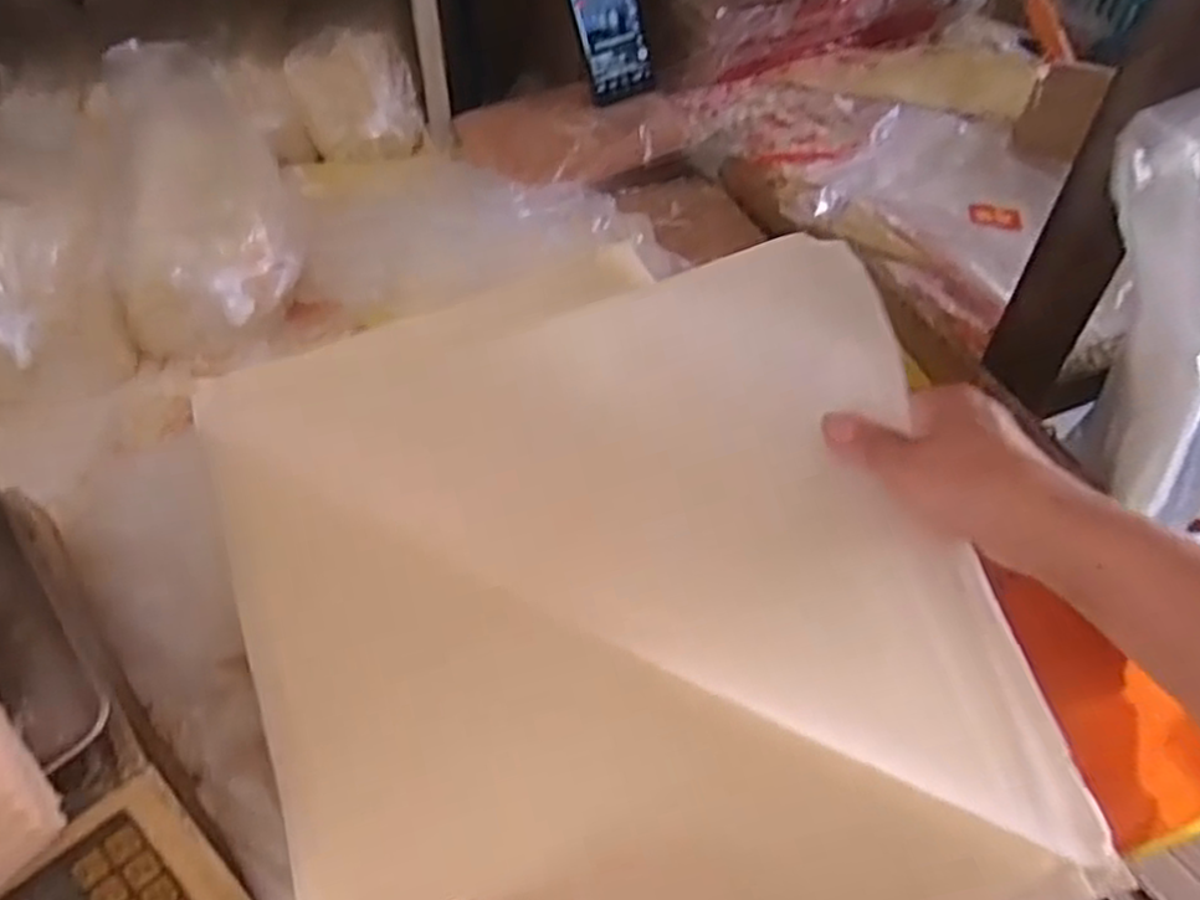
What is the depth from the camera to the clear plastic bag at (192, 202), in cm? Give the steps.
Edge pixels: (186, 46), (192, 360)
True size parallel to the image plane ≈ 28.4 cm
Size in the image = √((192 − 186)² + (360 − 46)²) = 314 px
Focal length ≈ 830 px
Depth = focal length × true size ÷ size in the image = 830 × 28.4 ÷ 314 = 75.1 cm
